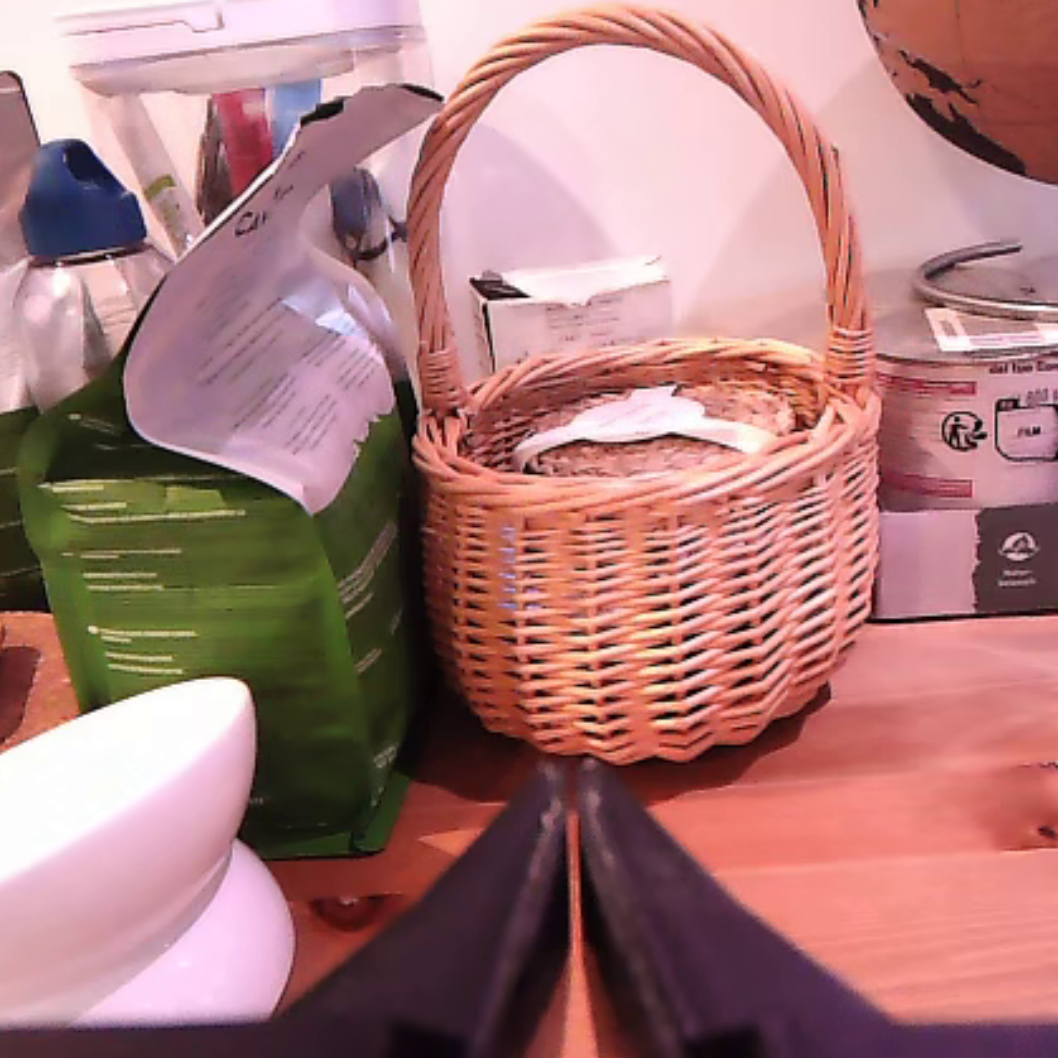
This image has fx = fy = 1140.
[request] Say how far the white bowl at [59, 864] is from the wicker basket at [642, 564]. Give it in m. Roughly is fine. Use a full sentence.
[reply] The straight-line distance between the white bowl at [59, 864] and the wicker basket at [642, 564] is 0.20 m.
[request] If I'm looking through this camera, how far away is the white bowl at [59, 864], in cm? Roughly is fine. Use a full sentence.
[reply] Relative to the camera, the white bowl at [59, 864] sits at a depth of 27 cm.
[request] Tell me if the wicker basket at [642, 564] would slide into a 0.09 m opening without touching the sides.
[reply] no
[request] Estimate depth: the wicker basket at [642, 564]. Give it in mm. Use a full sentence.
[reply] The camera is separated from the wicker basket at [642, 564] by 378 mm.
